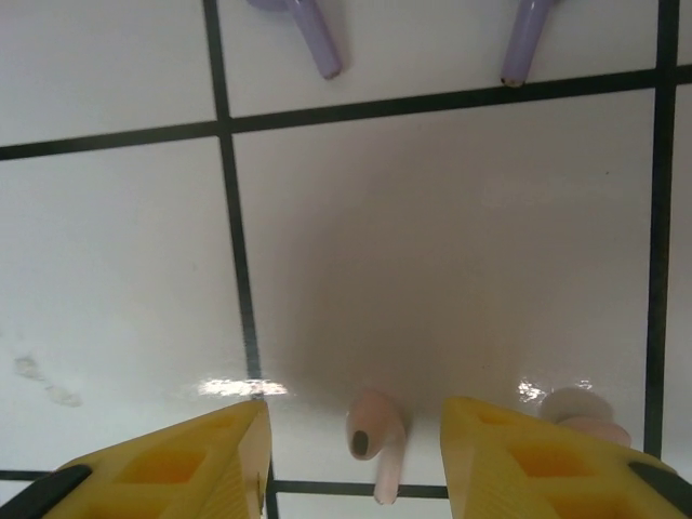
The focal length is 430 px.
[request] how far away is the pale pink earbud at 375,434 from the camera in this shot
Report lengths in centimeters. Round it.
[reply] about 10 centimeters
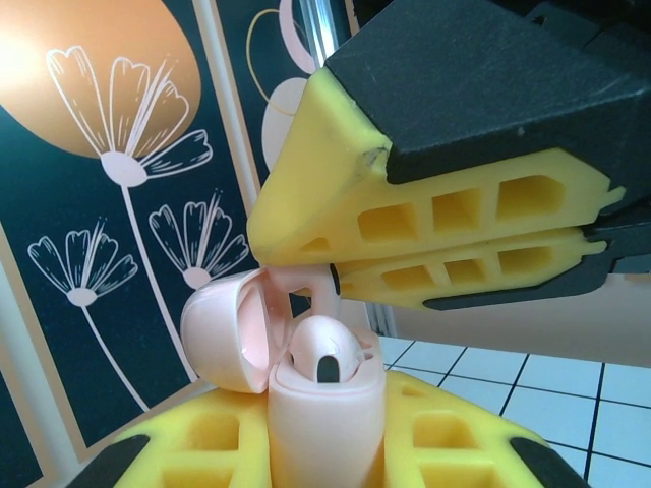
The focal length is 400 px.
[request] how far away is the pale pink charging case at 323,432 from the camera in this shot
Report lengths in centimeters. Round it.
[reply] about 6 centimeters
